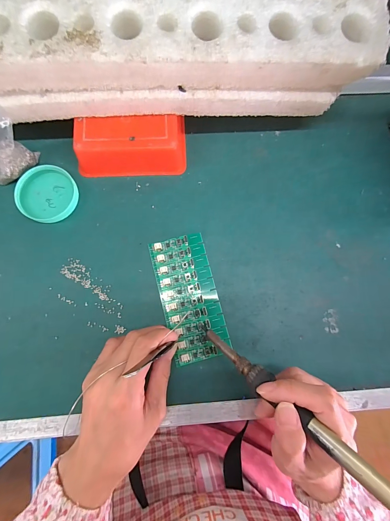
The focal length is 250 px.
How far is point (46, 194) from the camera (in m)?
0.289
